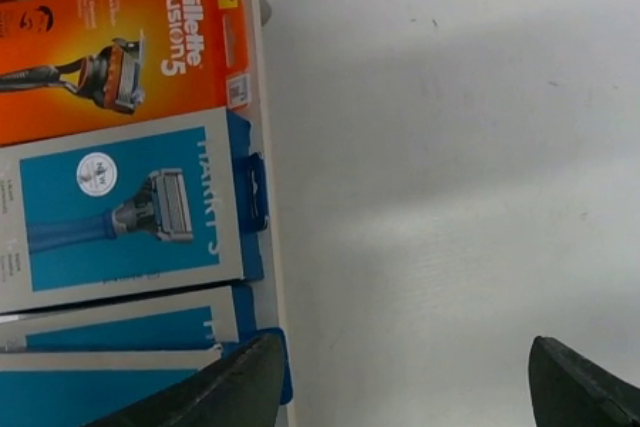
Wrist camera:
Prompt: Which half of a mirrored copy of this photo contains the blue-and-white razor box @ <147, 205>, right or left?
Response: right

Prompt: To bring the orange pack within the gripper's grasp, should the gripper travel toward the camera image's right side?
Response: no

